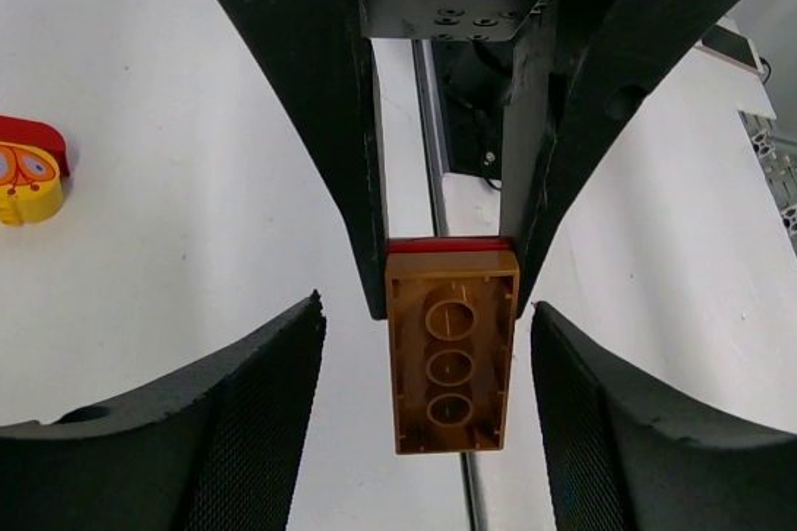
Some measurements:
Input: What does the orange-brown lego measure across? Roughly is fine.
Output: 32 mm.
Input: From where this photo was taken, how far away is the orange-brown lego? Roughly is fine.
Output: 139 mm.
